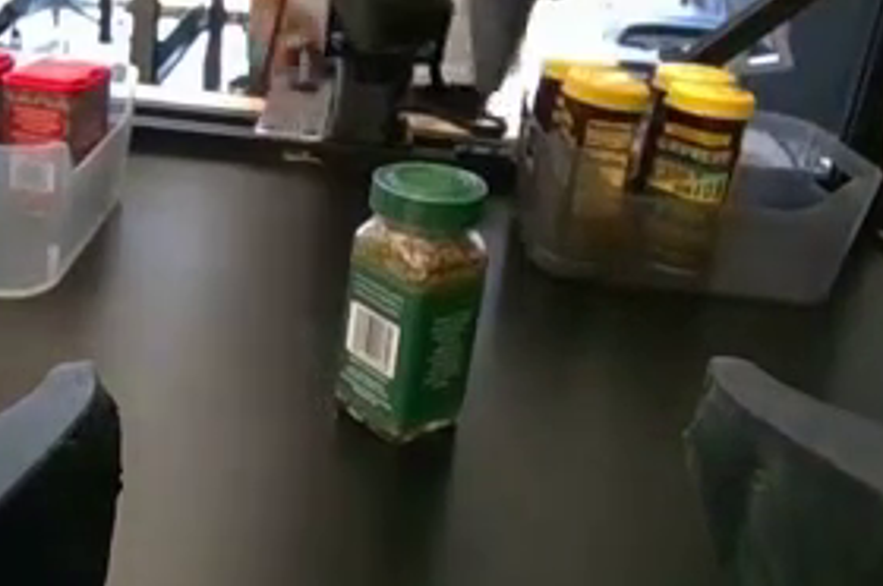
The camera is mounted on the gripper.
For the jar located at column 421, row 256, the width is 5.3 cm.
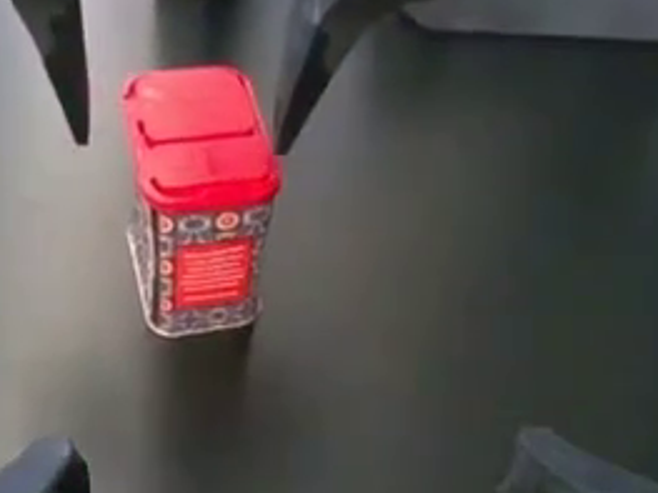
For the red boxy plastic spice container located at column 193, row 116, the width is 4.5 cm.
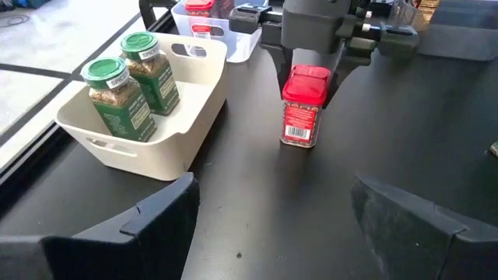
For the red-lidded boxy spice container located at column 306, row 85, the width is 4.4 cm.
